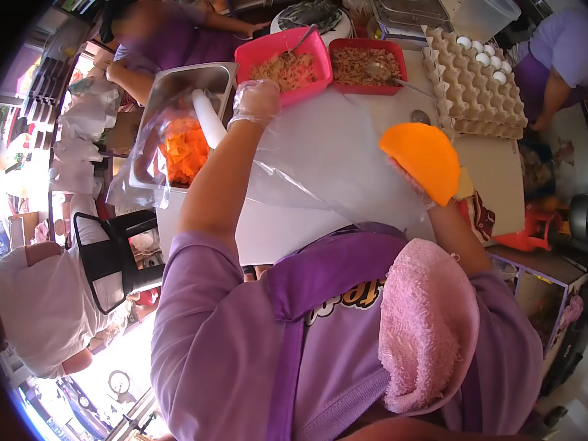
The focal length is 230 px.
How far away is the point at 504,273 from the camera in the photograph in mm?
915

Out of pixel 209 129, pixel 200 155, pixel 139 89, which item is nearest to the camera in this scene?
pixel 209 129

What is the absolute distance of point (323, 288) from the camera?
19.8 centimetres

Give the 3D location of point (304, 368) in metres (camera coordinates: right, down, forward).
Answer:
(0.005, 0.111, 0.142)

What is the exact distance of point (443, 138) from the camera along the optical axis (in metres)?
0.340

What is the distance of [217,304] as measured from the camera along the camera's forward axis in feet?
0.697

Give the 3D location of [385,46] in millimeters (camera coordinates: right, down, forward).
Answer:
(232, -483, 444)

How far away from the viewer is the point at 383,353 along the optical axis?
10.9 cm

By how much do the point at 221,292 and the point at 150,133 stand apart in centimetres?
42.9

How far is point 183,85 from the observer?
0.510m

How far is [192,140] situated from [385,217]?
46.9 cm

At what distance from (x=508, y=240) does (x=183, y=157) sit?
1.374 metres

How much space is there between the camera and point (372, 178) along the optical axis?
0.509 m

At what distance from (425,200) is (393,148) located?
0.411 ft

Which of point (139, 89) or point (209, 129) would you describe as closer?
point (209, 129)

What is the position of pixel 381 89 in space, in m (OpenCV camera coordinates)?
(0.214, -0.339, 0.472)

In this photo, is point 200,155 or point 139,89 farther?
point 139,89

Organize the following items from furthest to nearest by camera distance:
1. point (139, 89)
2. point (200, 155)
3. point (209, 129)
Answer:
point (139, 89) → point (200, 155) → point (209, 129)

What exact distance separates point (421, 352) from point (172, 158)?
528mm

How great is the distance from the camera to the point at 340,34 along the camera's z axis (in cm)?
52.9

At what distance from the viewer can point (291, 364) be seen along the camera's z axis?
0.497ft

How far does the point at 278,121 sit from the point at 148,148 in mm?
324
